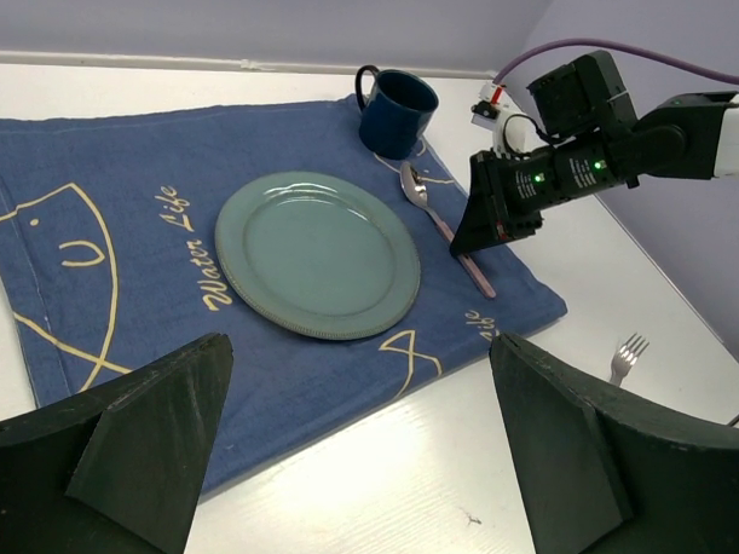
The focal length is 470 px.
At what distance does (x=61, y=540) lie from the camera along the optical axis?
0.238 feet

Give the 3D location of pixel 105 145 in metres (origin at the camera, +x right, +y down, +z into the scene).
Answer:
(-0.273, -0.136, 0.494)

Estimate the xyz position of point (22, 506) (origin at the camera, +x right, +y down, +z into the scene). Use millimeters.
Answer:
(-47, 31, 64)

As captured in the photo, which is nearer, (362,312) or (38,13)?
(362,312)

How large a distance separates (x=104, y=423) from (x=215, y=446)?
30.4 centimetres

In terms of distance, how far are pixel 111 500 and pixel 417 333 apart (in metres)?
0.412

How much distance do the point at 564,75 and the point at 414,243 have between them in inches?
9.11

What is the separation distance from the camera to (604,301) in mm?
644

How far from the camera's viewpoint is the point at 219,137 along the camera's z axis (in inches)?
21.96

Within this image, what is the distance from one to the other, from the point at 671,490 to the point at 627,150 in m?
0.414

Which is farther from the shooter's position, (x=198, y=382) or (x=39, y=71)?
(x=39, y=71)

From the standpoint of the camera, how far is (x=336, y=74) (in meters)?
0.747

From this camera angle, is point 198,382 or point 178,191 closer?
point 198,382

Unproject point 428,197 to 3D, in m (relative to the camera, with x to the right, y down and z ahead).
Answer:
(0.078, -0.104, 0.626)

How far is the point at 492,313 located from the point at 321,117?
0.348m

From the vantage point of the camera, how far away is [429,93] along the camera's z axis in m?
0.641

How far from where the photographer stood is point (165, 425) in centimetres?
10.5

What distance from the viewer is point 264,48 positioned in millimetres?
692

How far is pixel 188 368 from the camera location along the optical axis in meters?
0.118

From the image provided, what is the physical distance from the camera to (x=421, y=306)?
1.674ft

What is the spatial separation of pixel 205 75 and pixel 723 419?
2.652ft

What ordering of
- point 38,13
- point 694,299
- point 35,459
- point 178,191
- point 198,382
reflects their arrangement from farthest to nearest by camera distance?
1. point 694,299
2. point 38,13
3. point 178,191
4. point 198,382
5. point 35,459

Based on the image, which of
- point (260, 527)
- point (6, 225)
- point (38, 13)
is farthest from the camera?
point (38, 13)
